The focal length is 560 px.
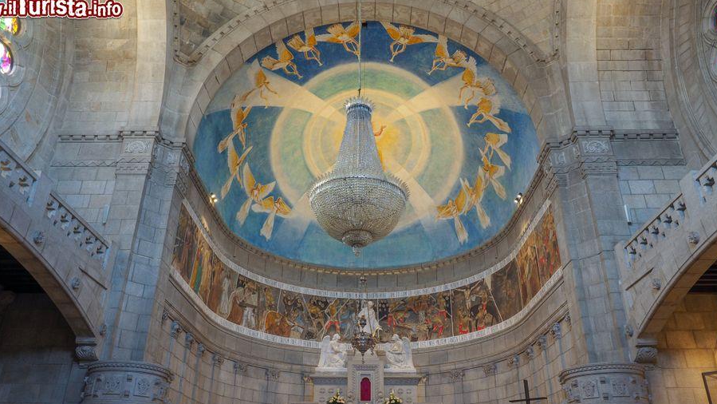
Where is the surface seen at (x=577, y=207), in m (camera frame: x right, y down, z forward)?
(4.50, 0.11, 11.49)

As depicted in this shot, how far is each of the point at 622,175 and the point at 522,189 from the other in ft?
12.6

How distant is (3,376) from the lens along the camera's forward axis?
10022 mm

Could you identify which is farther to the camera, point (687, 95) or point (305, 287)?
point (305, 287)

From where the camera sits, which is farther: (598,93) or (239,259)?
(239,259)

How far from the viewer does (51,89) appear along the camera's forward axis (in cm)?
1239

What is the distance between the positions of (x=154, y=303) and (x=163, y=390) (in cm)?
163

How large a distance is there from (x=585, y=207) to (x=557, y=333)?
9.18ft

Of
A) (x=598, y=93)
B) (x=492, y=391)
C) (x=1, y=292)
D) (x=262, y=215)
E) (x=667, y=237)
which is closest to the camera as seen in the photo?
(x=667, y=237)

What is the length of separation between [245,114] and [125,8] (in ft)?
13.6

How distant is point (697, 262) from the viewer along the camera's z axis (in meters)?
8.11

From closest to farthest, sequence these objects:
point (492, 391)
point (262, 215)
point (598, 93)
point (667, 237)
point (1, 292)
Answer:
point (667, 237) < point (1, 292) < point (598, 93) < point (492, 391) < point (262, 215)

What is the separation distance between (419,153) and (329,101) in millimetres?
3469

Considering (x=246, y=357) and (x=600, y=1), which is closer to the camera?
(x=600, y=1)

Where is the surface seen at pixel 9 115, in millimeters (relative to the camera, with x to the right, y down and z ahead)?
(-6790, -1681, 10889)

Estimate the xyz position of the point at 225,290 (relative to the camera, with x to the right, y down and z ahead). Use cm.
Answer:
(-371, 246, 1558)

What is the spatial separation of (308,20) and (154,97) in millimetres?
4470

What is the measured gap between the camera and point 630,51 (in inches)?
505

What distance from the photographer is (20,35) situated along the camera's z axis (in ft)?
37.2

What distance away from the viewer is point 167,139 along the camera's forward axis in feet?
40.5

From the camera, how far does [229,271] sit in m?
16.0

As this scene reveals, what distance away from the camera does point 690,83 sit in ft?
39.0

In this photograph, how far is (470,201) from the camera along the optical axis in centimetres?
1782
